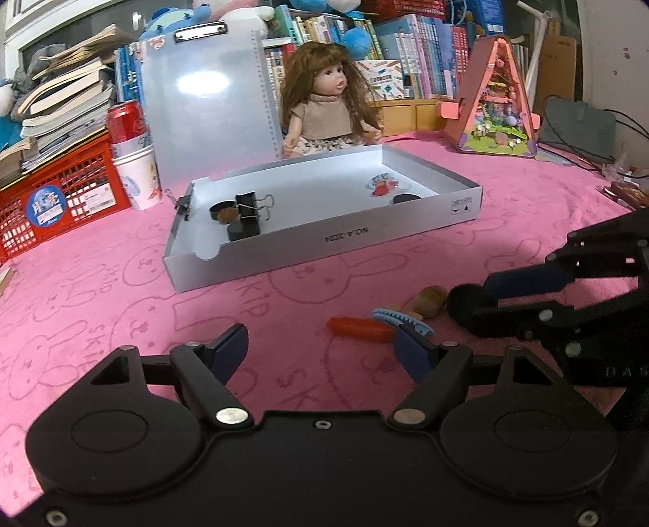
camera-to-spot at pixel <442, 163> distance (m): 0.464
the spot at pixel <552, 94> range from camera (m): 0.546
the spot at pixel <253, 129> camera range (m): 0.478
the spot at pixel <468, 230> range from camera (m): 0.272
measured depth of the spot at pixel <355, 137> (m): 0.523
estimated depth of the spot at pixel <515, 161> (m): 0.471
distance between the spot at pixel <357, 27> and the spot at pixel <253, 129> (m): 0.344
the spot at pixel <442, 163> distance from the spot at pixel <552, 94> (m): 0.503
